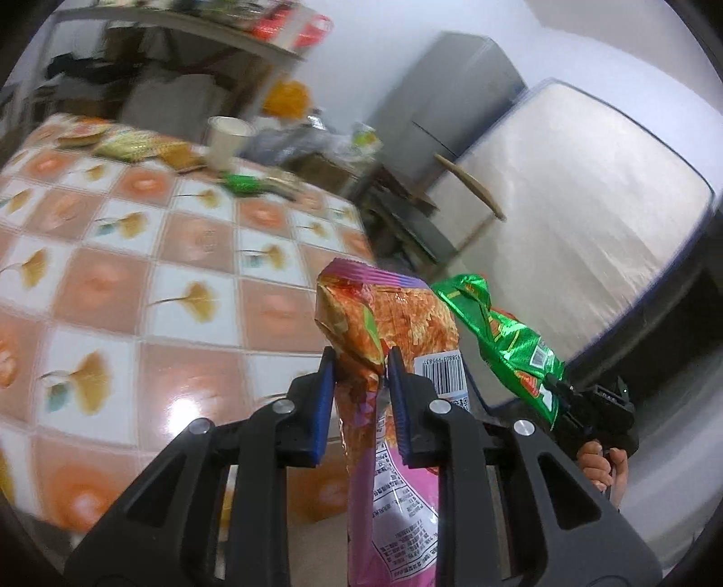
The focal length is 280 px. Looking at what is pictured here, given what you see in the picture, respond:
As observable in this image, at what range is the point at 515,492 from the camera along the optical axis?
49 mm

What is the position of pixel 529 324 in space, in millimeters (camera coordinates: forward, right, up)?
(1189, 824, -185)

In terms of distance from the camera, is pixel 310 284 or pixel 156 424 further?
pixel 310 284

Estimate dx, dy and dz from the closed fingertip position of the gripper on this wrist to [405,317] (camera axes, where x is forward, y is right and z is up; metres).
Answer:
(0.011, 0.022, 0.019)

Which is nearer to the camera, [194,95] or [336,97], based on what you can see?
[194,95]

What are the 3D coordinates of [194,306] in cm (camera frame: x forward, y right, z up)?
(23.4, -16.3, -1.9)

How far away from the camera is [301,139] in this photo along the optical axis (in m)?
1.300

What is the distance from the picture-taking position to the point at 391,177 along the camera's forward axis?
139.7 centimetres

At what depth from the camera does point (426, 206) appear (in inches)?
57.25

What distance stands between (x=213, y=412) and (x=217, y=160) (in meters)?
0.404

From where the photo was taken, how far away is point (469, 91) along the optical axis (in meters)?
1.441

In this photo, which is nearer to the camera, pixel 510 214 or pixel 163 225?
pixel 163 225

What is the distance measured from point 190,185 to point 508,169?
1.713 meters

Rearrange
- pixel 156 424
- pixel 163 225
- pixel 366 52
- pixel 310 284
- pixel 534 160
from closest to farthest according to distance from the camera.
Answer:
pixel 156 424 → pixel 163 225 → pixel 310 284 → pixel 534 160 → pixel 366 52

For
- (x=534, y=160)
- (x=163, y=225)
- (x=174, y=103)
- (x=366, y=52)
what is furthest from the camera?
(x=366, y=52)

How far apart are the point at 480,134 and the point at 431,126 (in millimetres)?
381

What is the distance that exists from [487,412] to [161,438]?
146.0cm

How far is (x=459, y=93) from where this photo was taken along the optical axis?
1.451m

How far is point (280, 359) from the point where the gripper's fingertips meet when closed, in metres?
0.155

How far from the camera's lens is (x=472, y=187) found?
3.860 feet

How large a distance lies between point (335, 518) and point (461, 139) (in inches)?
84.81

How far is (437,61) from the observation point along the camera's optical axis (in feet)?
4.828

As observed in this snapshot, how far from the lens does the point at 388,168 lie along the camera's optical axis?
4.736ft

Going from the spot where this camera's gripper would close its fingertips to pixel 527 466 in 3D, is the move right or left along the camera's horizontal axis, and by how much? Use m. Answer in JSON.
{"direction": "right", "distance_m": 0.042}

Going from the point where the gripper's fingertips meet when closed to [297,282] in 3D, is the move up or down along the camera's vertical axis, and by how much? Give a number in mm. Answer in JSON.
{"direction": "up", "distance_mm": 41}

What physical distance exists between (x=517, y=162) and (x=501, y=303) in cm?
90.0

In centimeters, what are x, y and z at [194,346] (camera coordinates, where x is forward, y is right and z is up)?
(20.7, -14.8, -5.2)
